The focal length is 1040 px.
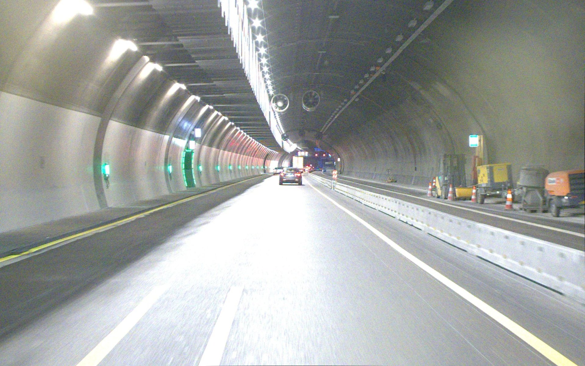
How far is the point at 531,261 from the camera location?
47.0 ft

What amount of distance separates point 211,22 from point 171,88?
15.7 meters

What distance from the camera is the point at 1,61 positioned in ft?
67.0

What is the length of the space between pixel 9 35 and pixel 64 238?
4063 millimetres

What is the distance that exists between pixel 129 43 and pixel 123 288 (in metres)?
18.0

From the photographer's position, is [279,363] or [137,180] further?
[137,180]

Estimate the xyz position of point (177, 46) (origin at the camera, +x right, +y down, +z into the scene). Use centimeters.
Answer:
(-395, -461, 3656)

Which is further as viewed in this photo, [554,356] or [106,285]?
[106,285]

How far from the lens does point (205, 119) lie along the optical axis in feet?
205

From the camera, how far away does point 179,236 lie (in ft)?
71.7

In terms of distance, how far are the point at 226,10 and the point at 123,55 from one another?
20.6 ft

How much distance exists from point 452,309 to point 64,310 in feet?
13.5

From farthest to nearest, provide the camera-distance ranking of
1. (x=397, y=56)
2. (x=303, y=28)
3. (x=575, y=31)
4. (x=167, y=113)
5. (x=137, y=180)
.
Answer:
(x=397, y=56)
(x=303, y=28)
(x=167, y=113)
(x=137, y=180)
(x=575, y=31)

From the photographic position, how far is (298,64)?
6660 centimetres

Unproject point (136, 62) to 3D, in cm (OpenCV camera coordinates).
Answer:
(-483, -363, 3270)

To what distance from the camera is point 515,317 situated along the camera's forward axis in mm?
10630

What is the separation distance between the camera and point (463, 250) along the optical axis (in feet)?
62.1

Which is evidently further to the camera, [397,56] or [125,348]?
[397,56]

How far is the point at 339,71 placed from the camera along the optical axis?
75507mm

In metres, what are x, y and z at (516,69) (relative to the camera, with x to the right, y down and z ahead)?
(9.05, -4.35, 41.78)

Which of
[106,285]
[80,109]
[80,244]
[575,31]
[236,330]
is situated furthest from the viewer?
[575,31]

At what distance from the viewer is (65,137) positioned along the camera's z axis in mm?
28334

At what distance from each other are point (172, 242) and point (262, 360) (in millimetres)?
11800
